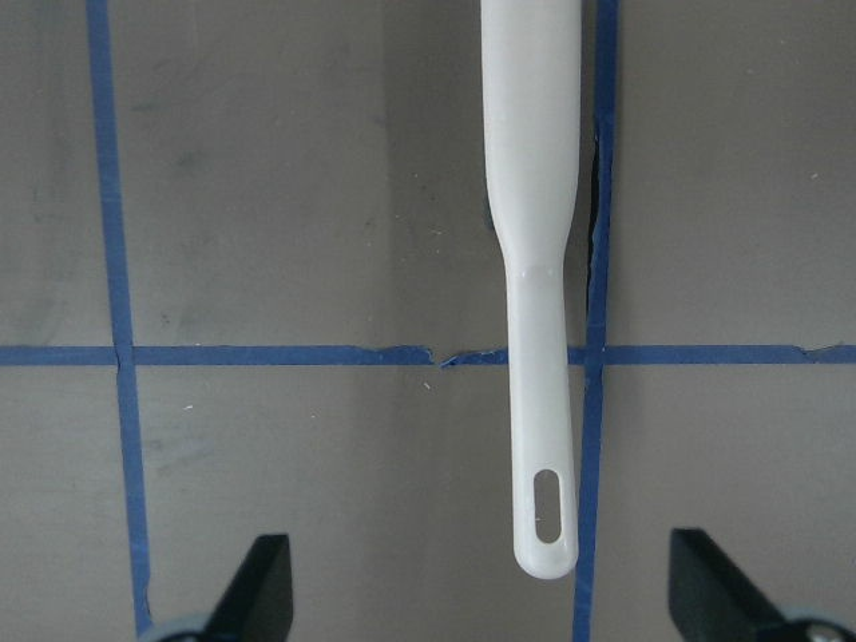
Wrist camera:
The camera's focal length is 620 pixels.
To face the handle @ (542, 447) head-on, the hand should translate 3 cm to the right and 0 cm up.
Ignoring sideways offset, the handle @ (542, 447) is ahead of the fingertips along the approach axis by 8 cm.
